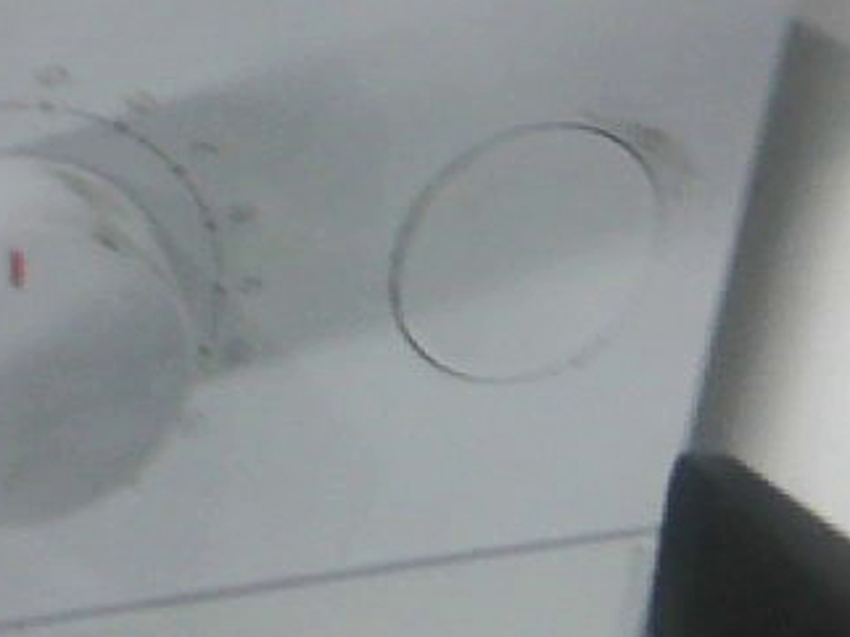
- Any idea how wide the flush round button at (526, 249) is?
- approximately 3cm
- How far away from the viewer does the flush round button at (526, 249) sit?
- approximately 16cm
